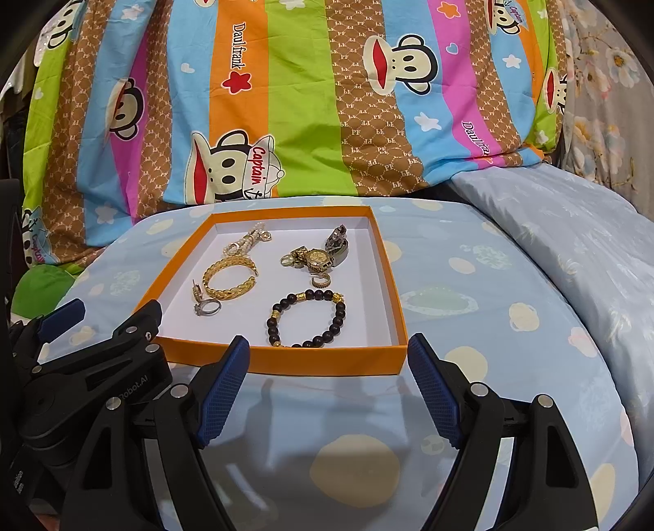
closest between the surface at (249, 107) and the surface at (245, 243) ... The surface at (245, 243)
the surface at (258, 99) range from camera ... 44 cm
estimated depth of the surface at (304, 117) ... 45 cm
depth at the surface at (201, 157) ... 44 cm
